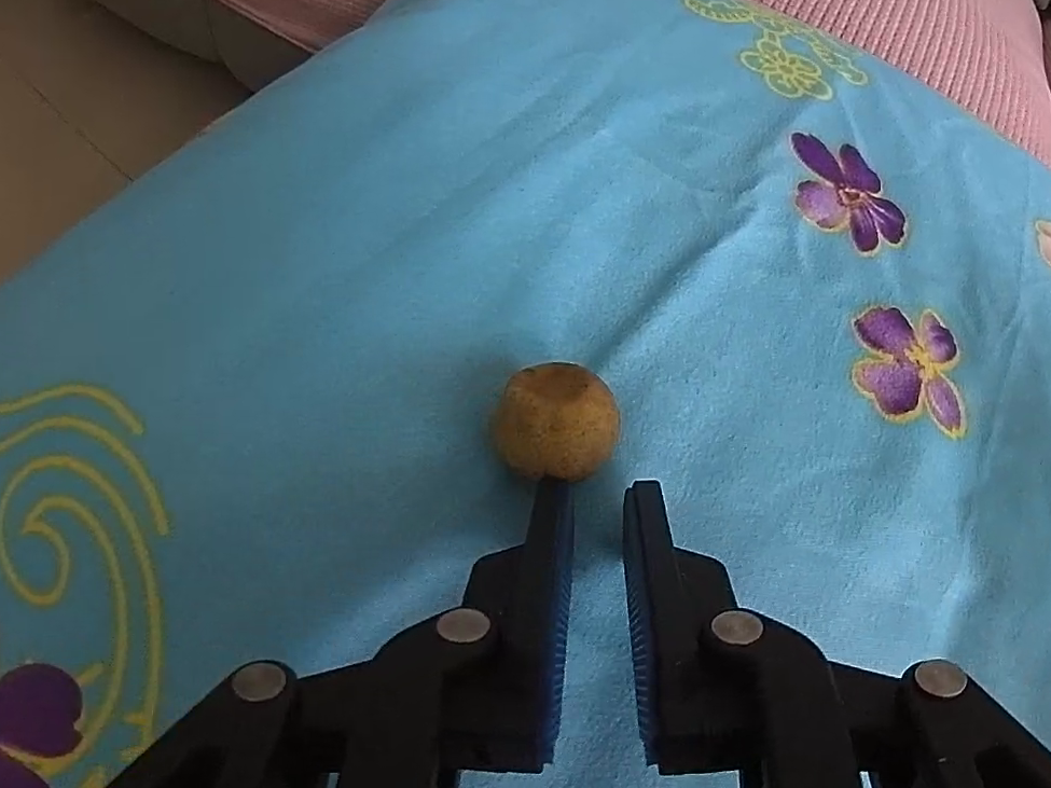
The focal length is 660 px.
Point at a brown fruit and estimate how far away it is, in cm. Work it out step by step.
Pixel: (557, 422)
Edges: (494, 415), (619, 426)
Span in the image = √((619 − 494)² + (426 − 415)²) = 125 px
Real span ≈ 2.4 cm
Distance from the camera = focal length × real span ÷ span in the image = 660 × 2.4 ÷ 125 = 12.7 cm
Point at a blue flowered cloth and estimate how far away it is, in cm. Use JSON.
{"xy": [204, 446], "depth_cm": 11.3}
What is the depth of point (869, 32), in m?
0.326
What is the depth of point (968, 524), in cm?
14.2
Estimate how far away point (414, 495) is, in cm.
12.1
